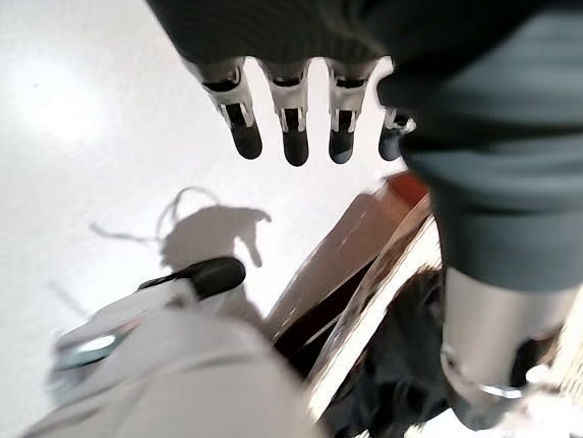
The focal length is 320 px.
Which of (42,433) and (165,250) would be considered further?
(165,250)

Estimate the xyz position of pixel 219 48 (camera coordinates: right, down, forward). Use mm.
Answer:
(-18, -42, 83)

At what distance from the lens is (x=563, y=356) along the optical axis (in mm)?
390

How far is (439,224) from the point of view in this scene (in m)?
0.069

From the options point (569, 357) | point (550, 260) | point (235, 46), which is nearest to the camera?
point (550, 260)

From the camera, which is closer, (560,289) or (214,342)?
(560,289)

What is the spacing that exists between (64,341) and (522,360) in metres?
0.232

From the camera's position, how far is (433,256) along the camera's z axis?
0.331 metres

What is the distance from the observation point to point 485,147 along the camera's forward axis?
52mm

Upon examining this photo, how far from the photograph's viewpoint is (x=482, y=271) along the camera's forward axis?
66 mm

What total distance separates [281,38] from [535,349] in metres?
0.095

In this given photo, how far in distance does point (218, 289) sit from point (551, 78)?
1.773ft

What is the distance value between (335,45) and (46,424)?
0.106 metres

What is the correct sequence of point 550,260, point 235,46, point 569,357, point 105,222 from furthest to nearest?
point 105,222, point 569,357, point 235,46, point 550,260

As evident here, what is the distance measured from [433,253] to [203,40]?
0.314m

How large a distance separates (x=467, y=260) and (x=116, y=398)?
8.4 cm

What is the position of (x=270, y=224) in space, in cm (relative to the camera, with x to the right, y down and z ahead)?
(-4.0, 1.1, 60.1)

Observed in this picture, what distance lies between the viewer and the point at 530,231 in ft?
0.186

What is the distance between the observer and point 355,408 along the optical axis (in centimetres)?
31.4

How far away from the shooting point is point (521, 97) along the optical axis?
1.81 inches

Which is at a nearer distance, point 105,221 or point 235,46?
point 235,46

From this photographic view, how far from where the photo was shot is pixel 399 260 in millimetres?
336

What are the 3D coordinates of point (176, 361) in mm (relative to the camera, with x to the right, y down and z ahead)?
(-31, 39, 85)
